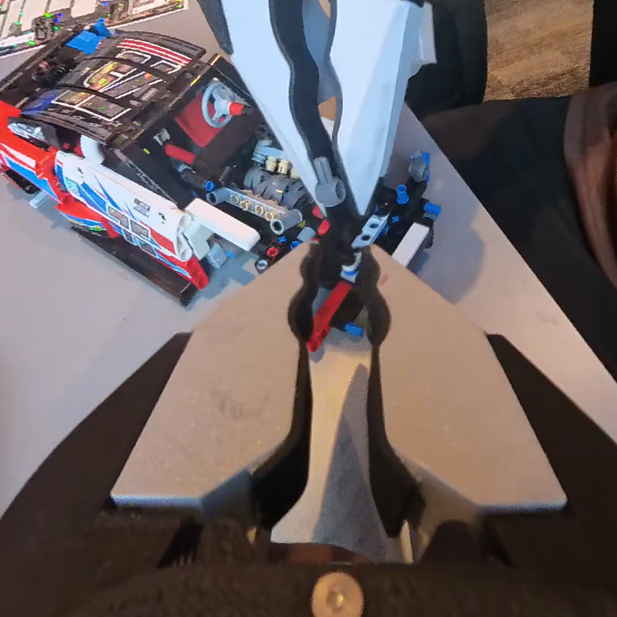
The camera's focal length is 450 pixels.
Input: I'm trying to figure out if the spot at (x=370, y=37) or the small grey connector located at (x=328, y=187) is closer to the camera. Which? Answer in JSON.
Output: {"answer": "spot at (x=370, y=37)"}
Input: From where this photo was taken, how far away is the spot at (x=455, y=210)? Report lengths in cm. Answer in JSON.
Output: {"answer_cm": 23.5}
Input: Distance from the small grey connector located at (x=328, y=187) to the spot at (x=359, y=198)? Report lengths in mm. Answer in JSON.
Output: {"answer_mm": 12}
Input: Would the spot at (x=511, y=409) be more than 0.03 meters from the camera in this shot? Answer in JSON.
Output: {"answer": true}
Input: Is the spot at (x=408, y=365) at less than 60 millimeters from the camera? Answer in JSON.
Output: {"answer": false}
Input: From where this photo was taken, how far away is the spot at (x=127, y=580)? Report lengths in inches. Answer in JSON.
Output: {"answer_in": 2.3}
